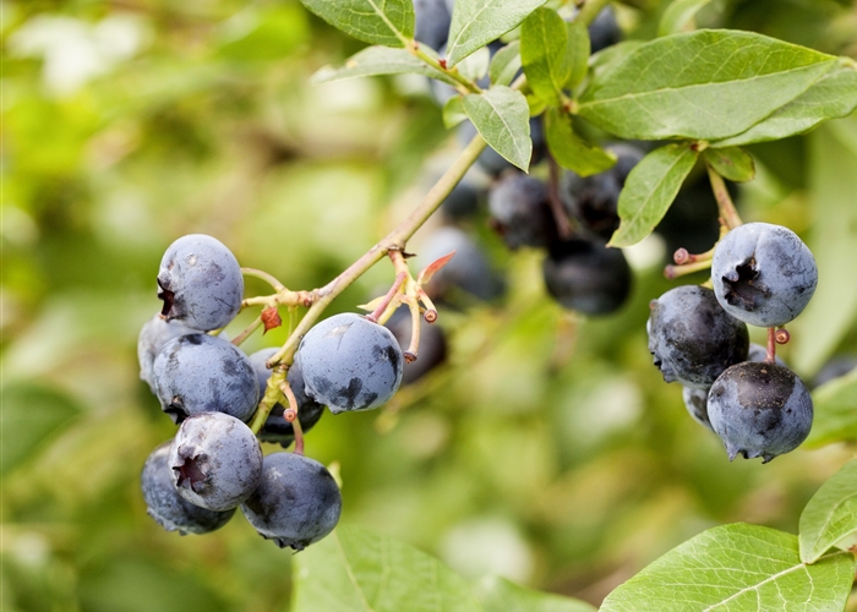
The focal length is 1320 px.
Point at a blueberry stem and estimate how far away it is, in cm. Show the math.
Pixel: (724, 200)
Endpoints: (709, 164), (733, 228)
Apparent size = √((733 - 709)² + (228 - 164)²) = 68 px
Real size ≈ 1.0 cm
Depth = focal length · real size / apparent size = 1320 · 1.0 / 68 = 19.4 cm
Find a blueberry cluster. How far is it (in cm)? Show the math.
Pixel: (234, 397)
Endpoints: (207, 238), (280, 546)
Apparent size = √((280 - 207)² + (546 - 238)²) = 317 px
Real size ≈ 4.5 cm
Depth = focal length · real size / apparent size = 1320 · 4.5 / 317 = 18.7 cm
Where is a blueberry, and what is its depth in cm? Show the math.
Pixel: (763, 274)
Endpoints: (718, 242), (806, 305)
Apparent size = √((806 - 718)² + (305 - 242)²) = 108 px
Real size ≈ 1.5 cm
Depth = focal length · real size / apparent size = 1320 · 1.5 / 108 = 18.3 cm
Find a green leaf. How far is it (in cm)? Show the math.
Pixel: (700, 86)
Endpoints: (578, 110), (835, 61)
Apparent size = √((835 - 578)² + (110 - 61)²) = 262 px
Real size ≈ 3.9 cm
Depth = focal length · real size / apparent size = 1320 · 3.9 / 262 = 19.6 cm
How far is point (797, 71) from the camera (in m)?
0.193
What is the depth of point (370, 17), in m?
0.200
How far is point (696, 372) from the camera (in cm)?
19.1
